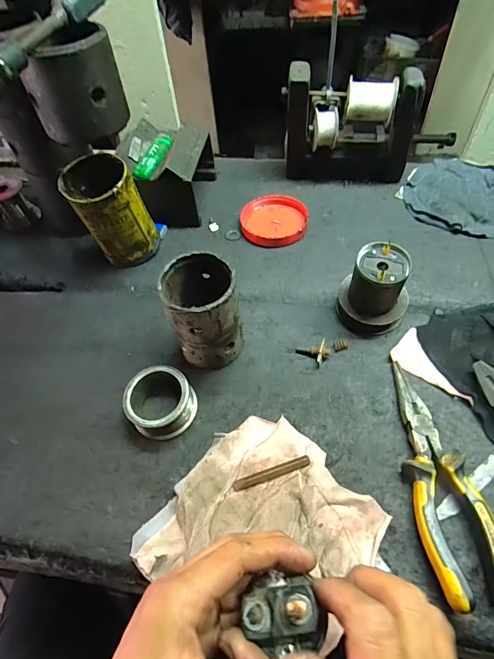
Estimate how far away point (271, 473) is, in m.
0.32
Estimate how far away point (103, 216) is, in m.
0.42
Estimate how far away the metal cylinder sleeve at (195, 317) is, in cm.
36.9
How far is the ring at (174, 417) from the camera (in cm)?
36.1
